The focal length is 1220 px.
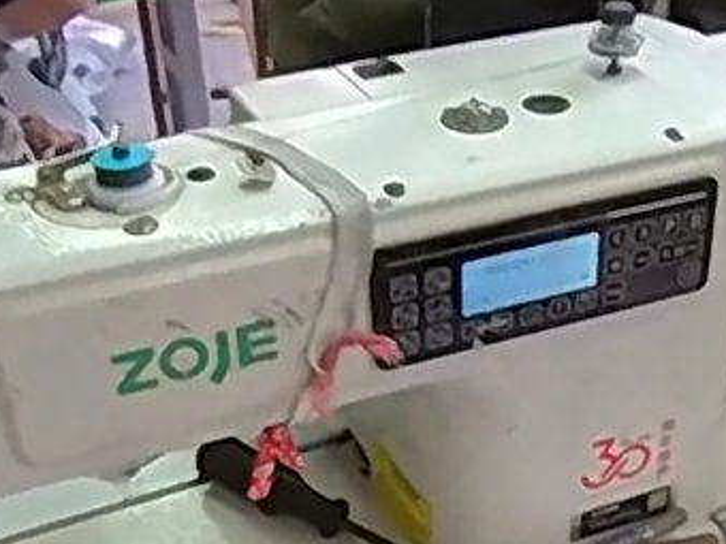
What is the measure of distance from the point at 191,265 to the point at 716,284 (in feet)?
0.760

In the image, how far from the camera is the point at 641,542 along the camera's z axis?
578 mm

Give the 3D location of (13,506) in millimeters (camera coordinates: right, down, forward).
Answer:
(-179, 123, 647)

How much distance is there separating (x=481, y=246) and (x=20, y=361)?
17.5 centimetres

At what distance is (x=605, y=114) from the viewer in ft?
1.700

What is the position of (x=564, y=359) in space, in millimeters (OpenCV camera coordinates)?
(87, 38, 522)

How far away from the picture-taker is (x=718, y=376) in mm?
564

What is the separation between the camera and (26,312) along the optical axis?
0.430 meters

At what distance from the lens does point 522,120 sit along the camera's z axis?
0.515 meters

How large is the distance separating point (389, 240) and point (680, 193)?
0.127m

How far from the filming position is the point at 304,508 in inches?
24.85

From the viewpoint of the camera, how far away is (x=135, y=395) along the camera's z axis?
1.499ft

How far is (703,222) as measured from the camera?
507 mm

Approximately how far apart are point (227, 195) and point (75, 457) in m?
0.111

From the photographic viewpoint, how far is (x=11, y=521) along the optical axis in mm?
645

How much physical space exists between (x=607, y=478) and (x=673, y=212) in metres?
0.139

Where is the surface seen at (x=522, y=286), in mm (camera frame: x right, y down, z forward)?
(65, 6, 492)
